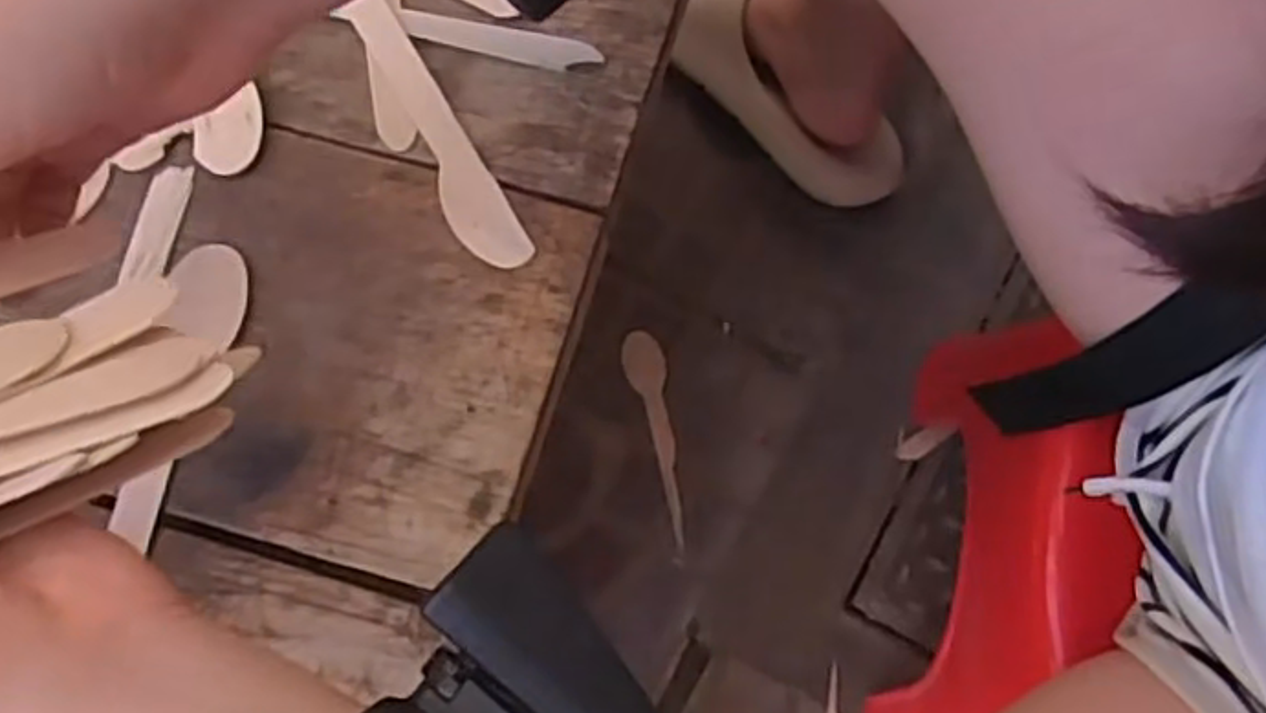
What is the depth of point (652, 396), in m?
0.75
